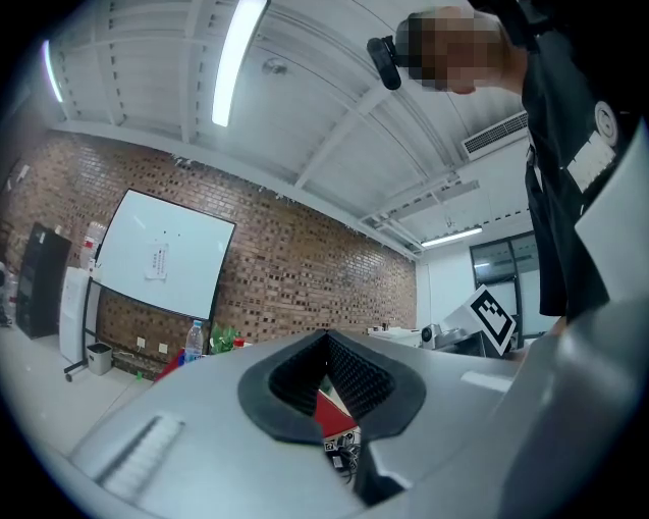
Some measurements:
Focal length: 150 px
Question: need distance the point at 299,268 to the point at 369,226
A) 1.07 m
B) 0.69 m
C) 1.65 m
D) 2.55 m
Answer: C

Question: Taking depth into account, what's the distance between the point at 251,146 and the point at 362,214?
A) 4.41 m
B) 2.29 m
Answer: B

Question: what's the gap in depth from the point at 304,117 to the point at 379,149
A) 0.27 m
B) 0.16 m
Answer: A

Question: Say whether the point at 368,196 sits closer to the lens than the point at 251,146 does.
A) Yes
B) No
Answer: B

